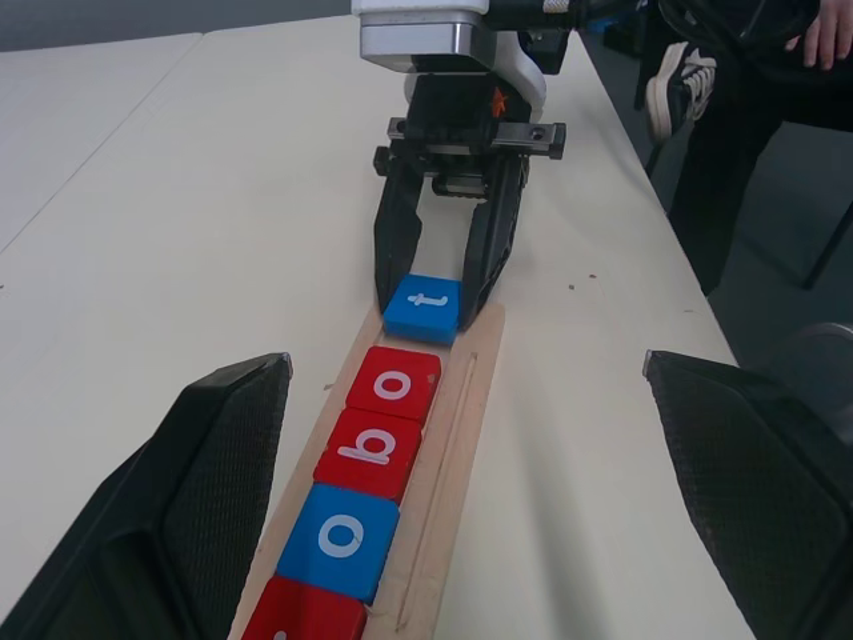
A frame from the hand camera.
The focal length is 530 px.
The real width of the blue block at (336, 550) is roughly 30 mm.
Measured point to point, the red letter block at (371, 450) and the blue block at (336, 550) are 34 mm apart.
A grasp on the red letter block at (371, 450) requires a jaw opening of about 31 mm.
